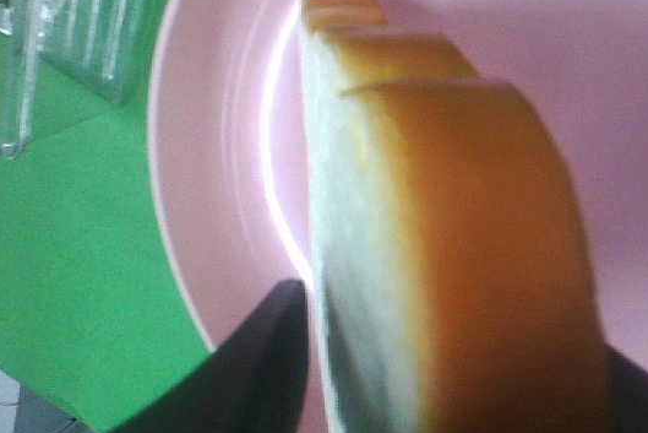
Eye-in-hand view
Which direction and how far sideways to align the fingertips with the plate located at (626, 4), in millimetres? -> right 57 mm
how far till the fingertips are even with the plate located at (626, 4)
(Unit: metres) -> 0.046 m
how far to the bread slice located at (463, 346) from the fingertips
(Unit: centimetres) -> 6.3 cm
